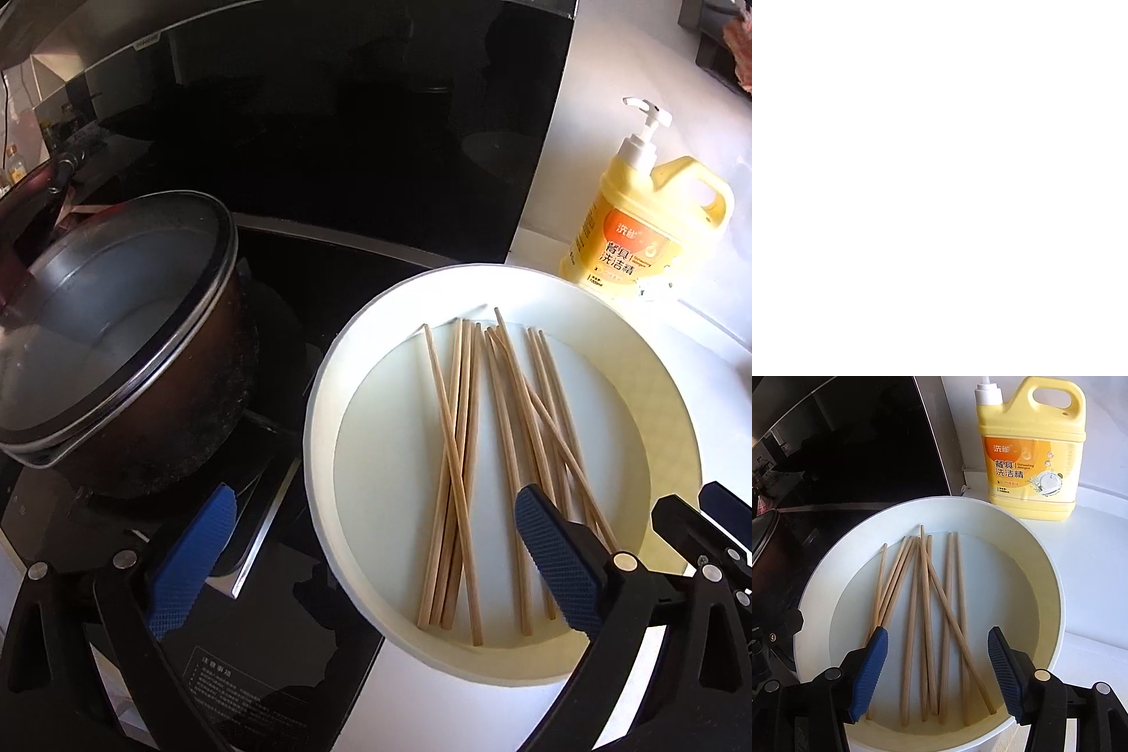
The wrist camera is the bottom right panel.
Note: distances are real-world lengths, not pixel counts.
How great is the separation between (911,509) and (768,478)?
36.43 inches

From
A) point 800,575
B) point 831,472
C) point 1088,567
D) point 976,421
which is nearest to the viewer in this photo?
point 1088,567

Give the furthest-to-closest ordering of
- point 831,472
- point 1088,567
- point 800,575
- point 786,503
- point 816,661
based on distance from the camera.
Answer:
point 786,503
point 831,472
point 800,575
point 1088,567
point 816,661

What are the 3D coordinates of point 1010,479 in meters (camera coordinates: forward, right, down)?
(0.270, 0.096, -0.117)

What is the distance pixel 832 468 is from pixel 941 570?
346mm

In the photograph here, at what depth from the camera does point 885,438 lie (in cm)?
29.7

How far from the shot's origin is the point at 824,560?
0.856 ft

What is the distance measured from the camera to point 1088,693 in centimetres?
5.8

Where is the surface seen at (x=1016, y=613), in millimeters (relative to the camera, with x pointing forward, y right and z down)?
(216, 81, 51)

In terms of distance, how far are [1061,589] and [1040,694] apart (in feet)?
0.39

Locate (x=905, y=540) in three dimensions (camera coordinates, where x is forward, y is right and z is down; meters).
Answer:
(0.315, -0.050, -0.035)

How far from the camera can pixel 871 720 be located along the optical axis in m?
0.17

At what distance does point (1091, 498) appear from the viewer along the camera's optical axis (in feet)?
0.97

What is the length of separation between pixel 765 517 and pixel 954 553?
0.29 metres

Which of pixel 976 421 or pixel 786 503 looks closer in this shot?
pixel 976 421

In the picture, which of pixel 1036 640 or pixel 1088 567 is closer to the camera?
pixel 1036 640

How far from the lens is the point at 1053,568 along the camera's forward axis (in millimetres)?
173

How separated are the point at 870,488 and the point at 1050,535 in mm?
348

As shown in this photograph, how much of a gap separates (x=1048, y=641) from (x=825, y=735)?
173 millimetres

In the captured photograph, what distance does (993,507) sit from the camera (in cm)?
23.6

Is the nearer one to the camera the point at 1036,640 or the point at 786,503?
the point at 1036,640

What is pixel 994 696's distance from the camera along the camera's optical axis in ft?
0.56

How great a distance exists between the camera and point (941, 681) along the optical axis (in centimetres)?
18.9
